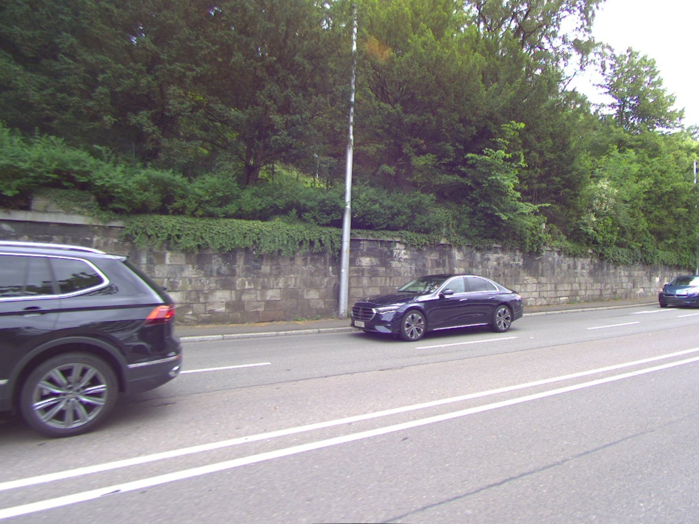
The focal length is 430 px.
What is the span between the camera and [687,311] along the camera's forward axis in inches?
624

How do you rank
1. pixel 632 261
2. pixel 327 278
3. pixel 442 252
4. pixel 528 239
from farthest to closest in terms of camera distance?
pixel 632 261 > pixel 528 239 > pixel 442 252 > pixel 327 278

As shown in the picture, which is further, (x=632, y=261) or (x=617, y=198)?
(x=632, y=261)

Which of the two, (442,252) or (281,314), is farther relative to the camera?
(442,252)

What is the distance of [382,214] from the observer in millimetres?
13698

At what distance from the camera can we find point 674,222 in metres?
26.5

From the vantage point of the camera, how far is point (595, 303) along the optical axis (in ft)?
60.0

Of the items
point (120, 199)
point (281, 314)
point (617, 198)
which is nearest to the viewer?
point (120, 199)

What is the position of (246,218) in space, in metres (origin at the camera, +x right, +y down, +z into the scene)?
(-2.76, -1.13, 11.62)

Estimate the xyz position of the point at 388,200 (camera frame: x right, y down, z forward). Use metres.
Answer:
(1.24, -1.88, 13.69)

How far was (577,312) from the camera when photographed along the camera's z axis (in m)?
15.6

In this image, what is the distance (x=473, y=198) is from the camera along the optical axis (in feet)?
51.6

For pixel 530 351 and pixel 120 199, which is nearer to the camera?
pixel 530 351

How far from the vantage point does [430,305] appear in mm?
10024

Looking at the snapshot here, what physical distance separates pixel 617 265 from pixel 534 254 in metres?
7.94

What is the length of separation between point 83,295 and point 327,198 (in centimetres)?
879

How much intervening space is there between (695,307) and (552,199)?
7.21m

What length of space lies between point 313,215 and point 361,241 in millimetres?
1830

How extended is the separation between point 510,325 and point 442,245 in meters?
4.65

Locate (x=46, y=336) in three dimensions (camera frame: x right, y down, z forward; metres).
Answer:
(-2.64, 0.63, 3.83)

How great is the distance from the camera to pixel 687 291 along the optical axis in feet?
62.5

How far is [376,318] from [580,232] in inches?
556

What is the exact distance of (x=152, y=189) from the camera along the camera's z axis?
10257 mm
